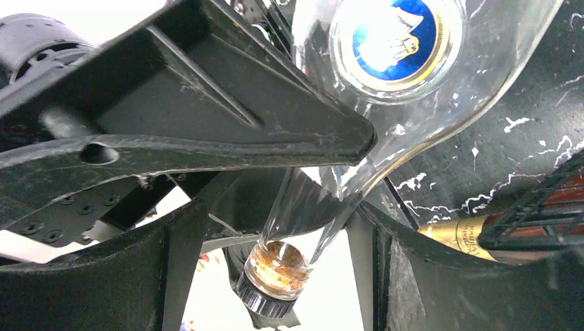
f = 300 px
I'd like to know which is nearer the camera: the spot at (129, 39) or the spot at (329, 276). The spot at (129, 39).
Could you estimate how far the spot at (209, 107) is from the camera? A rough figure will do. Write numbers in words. Ninety-four millimetres.
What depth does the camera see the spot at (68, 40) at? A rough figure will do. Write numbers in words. One hundred fifty-two millimetres.
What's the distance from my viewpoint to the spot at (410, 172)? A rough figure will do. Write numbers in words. Two hundred eighty-three millimetres.
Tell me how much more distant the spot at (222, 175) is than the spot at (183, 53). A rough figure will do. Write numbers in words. Seventy-seven millimetres.
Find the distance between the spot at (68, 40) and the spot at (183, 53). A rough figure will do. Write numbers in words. One hundred two millimetres.
